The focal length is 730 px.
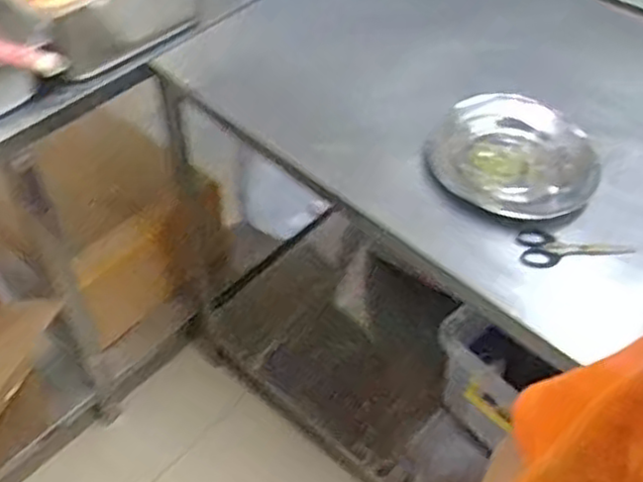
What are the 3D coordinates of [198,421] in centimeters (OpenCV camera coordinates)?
(-27.0, 39.6, 159.7)

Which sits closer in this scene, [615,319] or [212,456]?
[615,319]

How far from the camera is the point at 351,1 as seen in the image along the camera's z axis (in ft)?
4.637

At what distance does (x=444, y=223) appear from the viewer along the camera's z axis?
941 mm

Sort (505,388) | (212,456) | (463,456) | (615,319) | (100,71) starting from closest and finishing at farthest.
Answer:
(615,319)
(100,71)
(505,388)
(463,456)
(212,456)

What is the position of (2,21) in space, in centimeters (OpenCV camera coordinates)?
(-47.6, -32.8, 107.4)

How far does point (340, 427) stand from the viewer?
4.953ft

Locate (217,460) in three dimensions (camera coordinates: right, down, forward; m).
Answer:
(-0.224, 0.474, 1.568)

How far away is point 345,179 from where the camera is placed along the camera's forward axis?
953 mm

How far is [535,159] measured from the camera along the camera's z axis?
1026 millimetres

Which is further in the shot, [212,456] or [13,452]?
[212,456]

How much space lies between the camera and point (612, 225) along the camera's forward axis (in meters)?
0.973

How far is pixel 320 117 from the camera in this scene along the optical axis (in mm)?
1012

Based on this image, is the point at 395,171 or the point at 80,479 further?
the point at 80,479

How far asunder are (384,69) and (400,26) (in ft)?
0.307

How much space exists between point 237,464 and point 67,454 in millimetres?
355

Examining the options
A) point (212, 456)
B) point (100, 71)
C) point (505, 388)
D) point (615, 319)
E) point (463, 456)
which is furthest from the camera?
point (212, 456)

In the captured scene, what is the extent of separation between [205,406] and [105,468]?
0.800 ft

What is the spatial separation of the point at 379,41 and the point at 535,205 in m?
0.584

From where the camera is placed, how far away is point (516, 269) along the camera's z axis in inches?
36.63

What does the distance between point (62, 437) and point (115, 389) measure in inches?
5.51

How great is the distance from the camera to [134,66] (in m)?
1.096

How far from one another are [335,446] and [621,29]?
959 millimetres
